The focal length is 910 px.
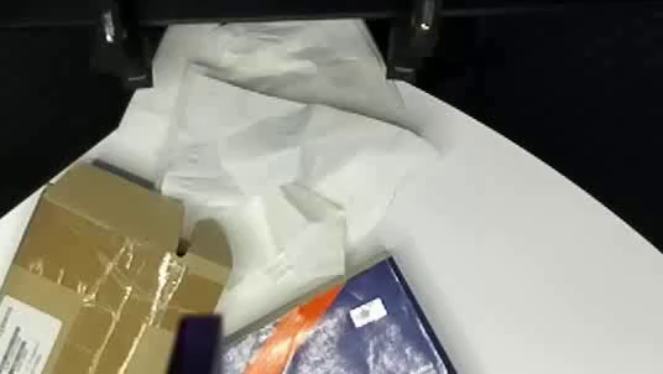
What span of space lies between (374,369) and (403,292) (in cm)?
6.4

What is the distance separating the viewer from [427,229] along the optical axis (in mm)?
716

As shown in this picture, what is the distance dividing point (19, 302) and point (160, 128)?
17.0 centimetres

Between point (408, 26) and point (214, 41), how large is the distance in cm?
14.7

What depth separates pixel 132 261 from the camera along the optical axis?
0.673m

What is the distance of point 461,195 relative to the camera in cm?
71.6

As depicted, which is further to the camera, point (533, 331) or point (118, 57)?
point (533, 331)

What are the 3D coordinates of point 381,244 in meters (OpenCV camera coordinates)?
(0.039, 0.046, 0.712)

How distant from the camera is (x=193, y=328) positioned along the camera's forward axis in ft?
0.487

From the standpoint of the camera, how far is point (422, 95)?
0.715 meters

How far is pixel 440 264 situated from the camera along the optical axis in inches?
28.26

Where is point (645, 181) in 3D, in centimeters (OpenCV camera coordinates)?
(50.4, -0.7, 149.1)

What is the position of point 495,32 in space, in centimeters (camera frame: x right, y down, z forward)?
(25.8, -24.3, 147.3)

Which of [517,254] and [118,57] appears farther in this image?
[517,254]

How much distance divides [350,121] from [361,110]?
16mm

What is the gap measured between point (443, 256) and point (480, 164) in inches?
3.07

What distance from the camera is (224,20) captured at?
0.665 meters

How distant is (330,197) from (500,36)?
855 millimetres

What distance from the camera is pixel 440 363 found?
69.9 centimetres

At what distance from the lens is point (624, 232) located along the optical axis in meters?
0.726
